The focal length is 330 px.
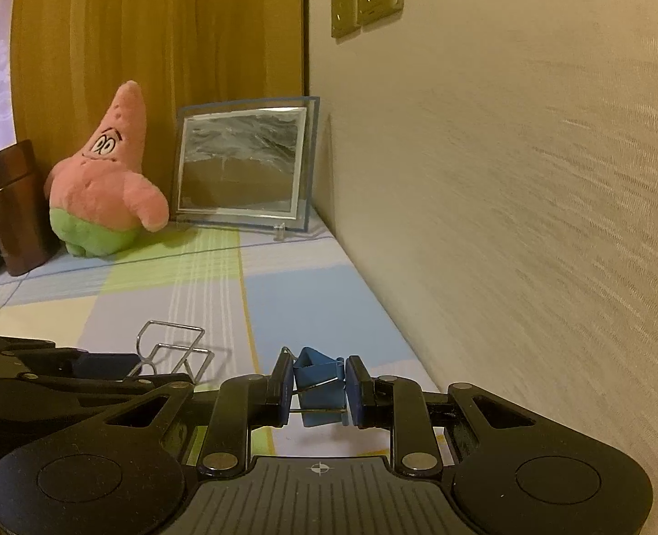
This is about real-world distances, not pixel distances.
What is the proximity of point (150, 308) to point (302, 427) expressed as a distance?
19.8cm

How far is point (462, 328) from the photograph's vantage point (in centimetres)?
19.5

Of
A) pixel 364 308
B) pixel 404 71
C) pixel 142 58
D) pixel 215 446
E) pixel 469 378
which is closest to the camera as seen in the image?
pixel 215 446

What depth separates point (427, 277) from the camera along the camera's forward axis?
0.233m

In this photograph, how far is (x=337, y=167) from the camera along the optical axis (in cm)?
40.5

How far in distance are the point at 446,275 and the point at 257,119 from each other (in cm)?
32.4

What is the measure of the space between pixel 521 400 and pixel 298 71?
508 millimetres

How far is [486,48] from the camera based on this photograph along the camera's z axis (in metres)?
0.131

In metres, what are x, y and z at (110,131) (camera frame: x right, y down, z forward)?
(-0.296, -0.190, 0.369)

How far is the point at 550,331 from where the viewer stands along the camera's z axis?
4.93 inches

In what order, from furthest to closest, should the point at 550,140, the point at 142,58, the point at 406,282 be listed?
the point at 142,58, the point at 406,282, the point at 550,140

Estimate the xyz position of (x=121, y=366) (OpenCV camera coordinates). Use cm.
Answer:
(-13.6, 6.4, 18.7)

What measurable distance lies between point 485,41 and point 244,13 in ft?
1.392

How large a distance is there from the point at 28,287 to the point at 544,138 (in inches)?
21.59

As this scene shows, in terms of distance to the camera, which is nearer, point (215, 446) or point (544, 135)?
point (215, 446)

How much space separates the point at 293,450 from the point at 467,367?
0.116 m

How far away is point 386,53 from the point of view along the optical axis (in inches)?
9.17

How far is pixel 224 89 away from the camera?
1.461 ft

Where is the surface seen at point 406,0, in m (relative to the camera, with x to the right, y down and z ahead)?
(0.057, -0.191, 0.183)

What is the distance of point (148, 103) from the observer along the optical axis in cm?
41.7

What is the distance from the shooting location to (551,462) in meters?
0.048

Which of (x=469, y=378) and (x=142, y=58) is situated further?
(x=142, y=58)

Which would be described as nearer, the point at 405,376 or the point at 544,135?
the point at 544,135
